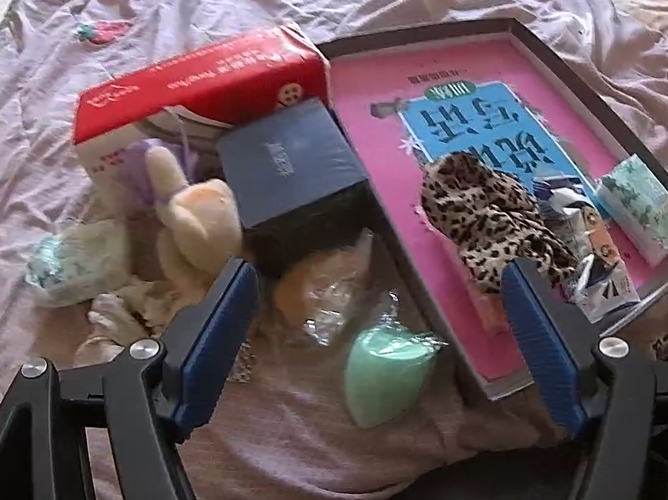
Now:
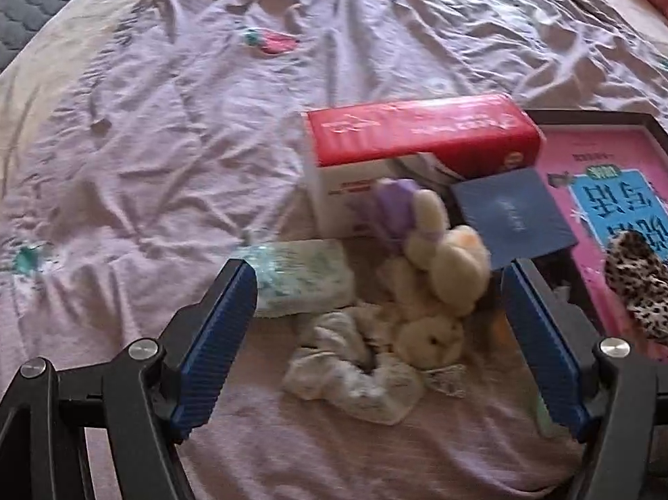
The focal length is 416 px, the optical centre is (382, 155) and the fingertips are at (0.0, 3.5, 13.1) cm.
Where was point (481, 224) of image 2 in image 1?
[237, 174]
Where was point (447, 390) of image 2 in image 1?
[228, 373]
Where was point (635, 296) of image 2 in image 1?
[468, 237]
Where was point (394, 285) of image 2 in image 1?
[160, 257]
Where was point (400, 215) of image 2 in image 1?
[142, 179]
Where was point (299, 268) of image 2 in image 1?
[79, 253]
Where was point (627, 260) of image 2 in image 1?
[453, 191]
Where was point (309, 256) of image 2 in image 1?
[89, 240]
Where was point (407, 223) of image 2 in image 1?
[149, 187]
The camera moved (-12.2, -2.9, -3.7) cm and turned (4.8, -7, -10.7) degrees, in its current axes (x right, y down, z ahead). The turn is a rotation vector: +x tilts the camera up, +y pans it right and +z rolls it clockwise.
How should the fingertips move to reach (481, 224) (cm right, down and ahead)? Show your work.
In image 1: (237, 174)
Lens distortion: small
With the camera's turn undone = (237, 174) rotated by (-4.8, 7, 10.7) degrees = (287, 186)
Disparity in x = 287 - 481 = -194 px
Pixels from centre = 287 - 382 = -95 px
Depth = (focal length * move right - pixels from centre * move ahead) / disparity = (416 * (-12.2) - (-95) * (-3.7)) / (-194) = (-5075.2 - 351.5) / (-194) = -5426.7 / (-194) = 28.0 cm
Right of the camera ~ 6.9 cm
Down from the camera ~ 4.7 cm
Offset = (right, down, depth) - fingertips = (6.9, 4.7, 28.0) - (0.0, 3.5, 13.1) = (6.9, 1.2, 14.9) cm
If I closed now, would that point be between the fingertips? no
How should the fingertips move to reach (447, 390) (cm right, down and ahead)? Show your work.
In image 1: (228, 373)
Lens distortion: too large to triangulate
Depth by eye ~ 22.5 cm
Right of the camera ~ 4.0 cm
Down from the camera ~ 14.5 cm
Offset = (right, down, depth) - fingertips = (4.0, 14.5, 22.5) - (0.0, 3.5, 13.1) = (4.0, 11.0, 9.4) cm
If I closed now, would that point be between the fingertips? no
